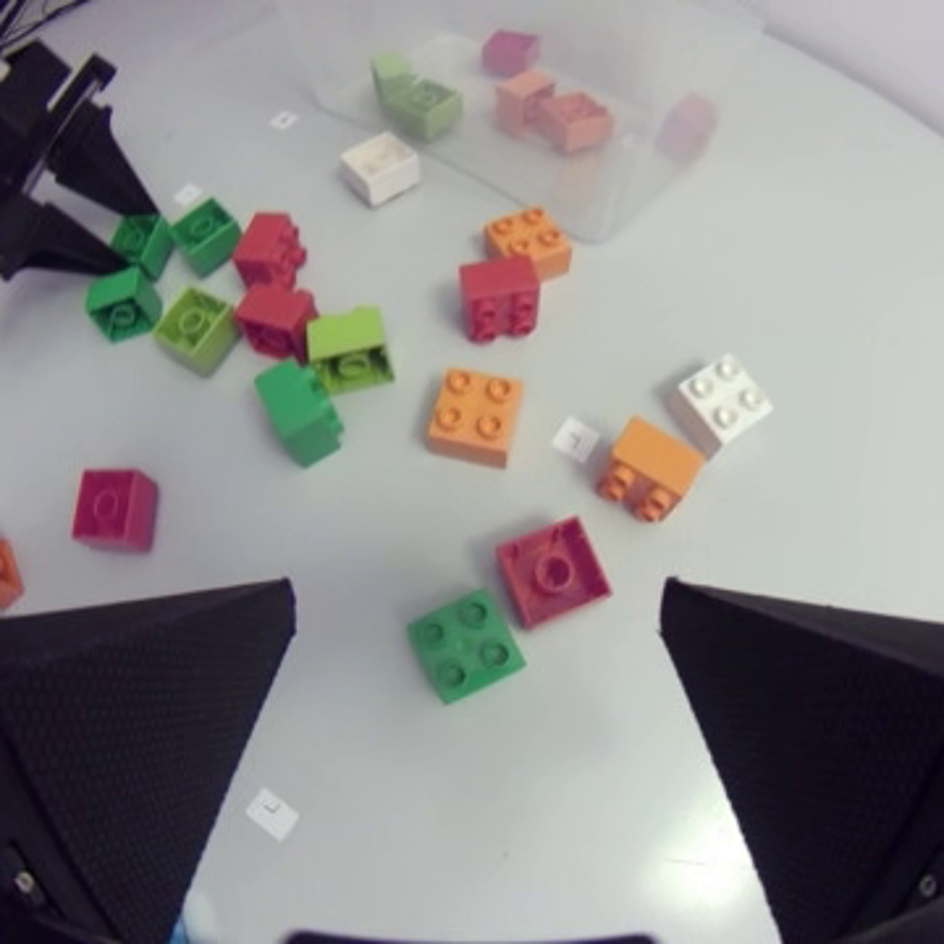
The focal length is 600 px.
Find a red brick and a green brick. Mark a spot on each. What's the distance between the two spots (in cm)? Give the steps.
Red brick: pixel (554, 570), depth ≈ 21.1 cm
Green brick: pixel (462, 646), depth ≈ 19.5 cm
Gap across the image ≈ 4.0 cm
Depth gap = 21.1 - 19.5 = 1.6 cm
Distance = √(gap across the image² + depth gap²) = √(4.0² + 1.6²) = 4.3 cm
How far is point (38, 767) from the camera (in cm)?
3.7
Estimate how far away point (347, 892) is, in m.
0.173
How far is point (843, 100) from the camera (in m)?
0.365
